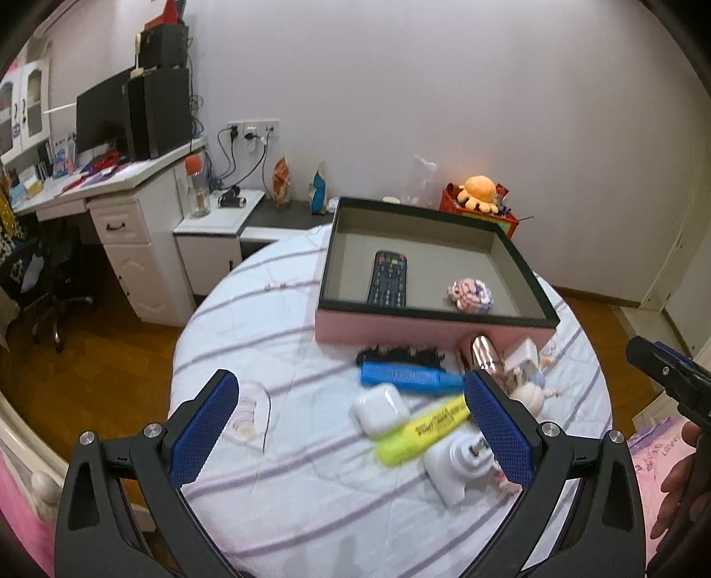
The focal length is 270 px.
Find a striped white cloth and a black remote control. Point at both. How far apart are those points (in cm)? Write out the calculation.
Striped white cloth: at (300, 498), depth ≈ 16.1 cm
Black remote control: at (389, 282), depth ≈ 32.7 cm
Difference in the image plane ≈ 18.7 cm
Depth difference = 32.7 − 16.1 = 16.6 cm
Straight-line distance = √(difference in the image plane² + depth difference²) = √(18.7² + 16.6²) = 25.0 cm
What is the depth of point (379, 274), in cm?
33.8
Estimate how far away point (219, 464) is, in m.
0.170
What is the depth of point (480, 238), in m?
0.432
